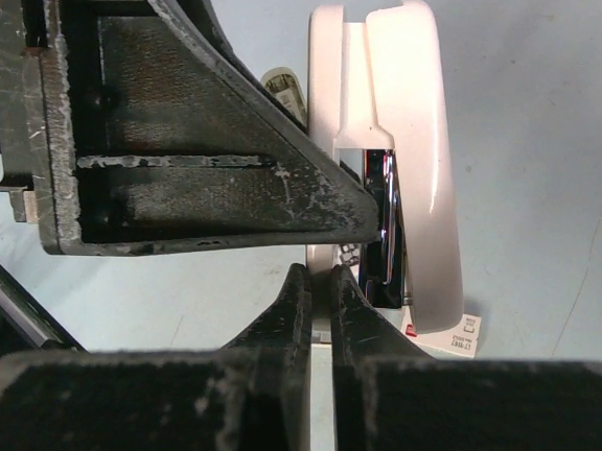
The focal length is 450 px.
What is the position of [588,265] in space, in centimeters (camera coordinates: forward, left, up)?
(33.2, -22.1, -3.1)

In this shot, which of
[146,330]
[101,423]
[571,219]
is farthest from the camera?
[146,330]

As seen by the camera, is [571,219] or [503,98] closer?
[571,219]

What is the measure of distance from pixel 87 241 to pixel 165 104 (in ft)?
0.131

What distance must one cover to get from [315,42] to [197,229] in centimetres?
6.3

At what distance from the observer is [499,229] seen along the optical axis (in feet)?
1.185

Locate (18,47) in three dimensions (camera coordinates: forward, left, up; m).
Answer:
(0.113, 0.069, 0.044)

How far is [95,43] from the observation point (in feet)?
0.371

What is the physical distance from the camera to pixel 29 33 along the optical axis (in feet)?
0.370

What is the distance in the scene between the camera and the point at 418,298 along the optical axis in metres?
0.137

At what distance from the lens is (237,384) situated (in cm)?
4.0

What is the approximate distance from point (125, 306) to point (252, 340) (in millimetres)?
357

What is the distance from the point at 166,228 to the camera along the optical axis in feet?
0.412

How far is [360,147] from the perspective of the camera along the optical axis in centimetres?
13.5

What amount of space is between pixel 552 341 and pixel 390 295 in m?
0.238

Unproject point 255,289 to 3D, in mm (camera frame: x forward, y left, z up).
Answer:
(387, 38, -55)

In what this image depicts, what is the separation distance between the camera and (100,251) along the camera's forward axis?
116 millimetres

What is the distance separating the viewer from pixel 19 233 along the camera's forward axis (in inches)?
18.64

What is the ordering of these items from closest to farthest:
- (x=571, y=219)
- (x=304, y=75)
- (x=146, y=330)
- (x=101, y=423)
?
(x=101, y=423) → (x=571, y=219) → (x=146, y=330) → (x=304, y=75)

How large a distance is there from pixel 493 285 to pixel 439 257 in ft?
0.776

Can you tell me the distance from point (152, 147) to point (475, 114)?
0.368m

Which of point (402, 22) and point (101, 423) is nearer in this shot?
point (101, 423)
